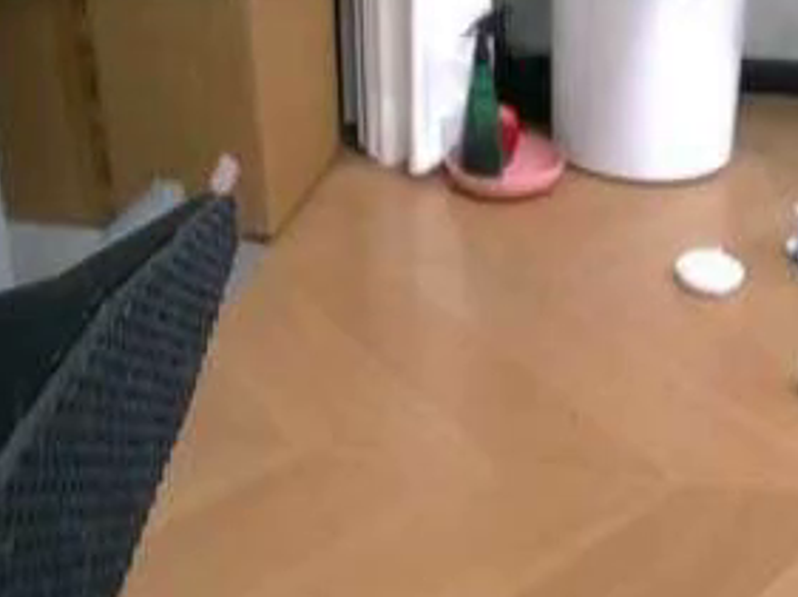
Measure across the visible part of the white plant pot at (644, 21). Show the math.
Physical size ~ 31.9 cm
Edge pixels: (556, 16), (743, 28)
Apparent size = sqrt((743 - 556)**2 + (28 - 16)**2) = 187 px
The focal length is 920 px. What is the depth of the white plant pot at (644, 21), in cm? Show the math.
Depth = focal length * physical size / apparent size = 920 * 31.9 / 187 = 156.9 cm
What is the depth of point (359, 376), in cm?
105.8
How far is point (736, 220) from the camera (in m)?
1.457
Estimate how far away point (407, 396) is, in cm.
103.0
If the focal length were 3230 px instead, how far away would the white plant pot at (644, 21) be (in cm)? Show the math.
Depth = focal length * physical size / apparent size = 3230 * 31.9 / 187 = 551.0 cm
